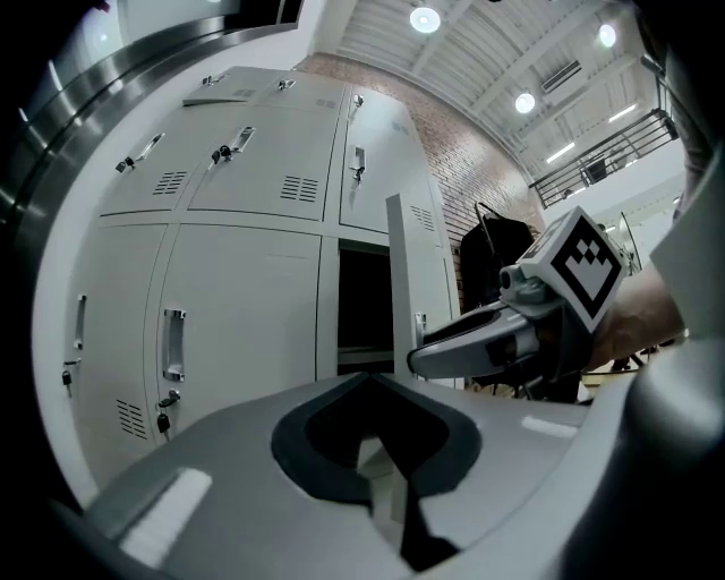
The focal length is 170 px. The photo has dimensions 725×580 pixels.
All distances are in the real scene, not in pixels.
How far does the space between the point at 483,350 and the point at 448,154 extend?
7.181ft

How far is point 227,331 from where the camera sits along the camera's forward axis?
8.20 inches

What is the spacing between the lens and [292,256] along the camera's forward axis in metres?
0.27

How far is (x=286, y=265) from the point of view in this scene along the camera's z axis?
264 mm

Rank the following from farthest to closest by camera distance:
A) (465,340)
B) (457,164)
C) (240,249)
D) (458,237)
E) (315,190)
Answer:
(457,164) > (458,237) > (315,190) > (240,249) > (465,340)

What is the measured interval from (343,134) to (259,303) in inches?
19.77

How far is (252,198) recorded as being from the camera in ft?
0.87

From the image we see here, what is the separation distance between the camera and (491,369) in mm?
104

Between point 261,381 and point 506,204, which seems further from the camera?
point 506,204

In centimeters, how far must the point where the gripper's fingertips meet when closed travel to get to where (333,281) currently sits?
19.9

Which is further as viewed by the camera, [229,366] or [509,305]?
[229,366]

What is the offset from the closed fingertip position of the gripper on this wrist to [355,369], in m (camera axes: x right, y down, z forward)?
(-0.023, 0.080, 0.155)

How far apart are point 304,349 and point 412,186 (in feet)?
1.57

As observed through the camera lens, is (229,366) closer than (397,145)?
Yes

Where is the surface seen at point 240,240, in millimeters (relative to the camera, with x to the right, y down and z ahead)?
(-207, -80, 244)

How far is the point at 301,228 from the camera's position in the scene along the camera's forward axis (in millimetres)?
289

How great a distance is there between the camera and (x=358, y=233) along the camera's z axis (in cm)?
32.8

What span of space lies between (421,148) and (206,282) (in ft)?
2.46

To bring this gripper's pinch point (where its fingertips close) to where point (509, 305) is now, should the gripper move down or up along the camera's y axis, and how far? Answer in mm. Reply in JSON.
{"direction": "up", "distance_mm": 38}

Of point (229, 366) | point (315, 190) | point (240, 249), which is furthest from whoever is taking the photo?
point (315, 190)

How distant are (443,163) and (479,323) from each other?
1854 mm

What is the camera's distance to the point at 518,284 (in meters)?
0.12

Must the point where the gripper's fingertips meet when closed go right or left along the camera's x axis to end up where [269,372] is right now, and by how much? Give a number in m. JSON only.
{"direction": "left", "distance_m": 0.147}

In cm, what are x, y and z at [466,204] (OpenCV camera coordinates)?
(90.1, -74.8, 129.6)

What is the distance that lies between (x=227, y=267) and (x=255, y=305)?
0.08 meters

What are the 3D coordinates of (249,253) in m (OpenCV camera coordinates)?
(-0.187, -0.058, 0.246)

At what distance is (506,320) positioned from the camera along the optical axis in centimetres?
11.0
